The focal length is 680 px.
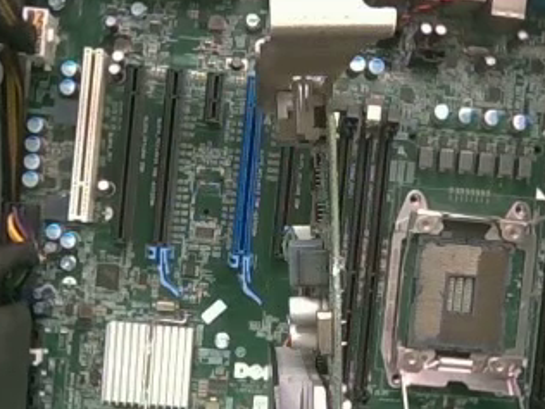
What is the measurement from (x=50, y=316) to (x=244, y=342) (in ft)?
0.326

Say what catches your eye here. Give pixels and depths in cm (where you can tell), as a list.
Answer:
- gpu [325,328]
- CPU socket [464,283]: 35.2 cm
- bracket [318,23]

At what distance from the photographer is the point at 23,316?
1.030 feet

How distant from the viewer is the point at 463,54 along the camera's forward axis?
1.166 feet

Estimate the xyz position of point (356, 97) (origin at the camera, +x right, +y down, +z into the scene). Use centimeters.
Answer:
(4.3, -5.5, 35.2)

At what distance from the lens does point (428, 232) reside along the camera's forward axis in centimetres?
35.1

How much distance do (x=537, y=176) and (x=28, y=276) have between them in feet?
0.857

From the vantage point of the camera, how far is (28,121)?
0.342 metres

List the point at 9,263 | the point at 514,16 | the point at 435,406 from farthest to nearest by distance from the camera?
the point at 435,406
the point at 514,16
the point at 9,263

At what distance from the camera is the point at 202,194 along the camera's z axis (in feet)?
1.146

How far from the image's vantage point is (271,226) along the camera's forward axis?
350 mm

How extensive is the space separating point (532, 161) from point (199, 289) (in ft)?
0.609

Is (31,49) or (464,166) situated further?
(464,166)

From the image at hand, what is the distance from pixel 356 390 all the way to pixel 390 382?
0.018 meters

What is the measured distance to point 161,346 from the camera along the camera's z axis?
34.3 centimetres

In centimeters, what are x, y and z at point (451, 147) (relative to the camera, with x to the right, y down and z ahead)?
(9.2, -2.9, 35.3)

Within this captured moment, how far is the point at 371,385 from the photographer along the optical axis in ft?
1.147

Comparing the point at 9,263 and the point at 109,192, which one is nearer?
the point at 9,263
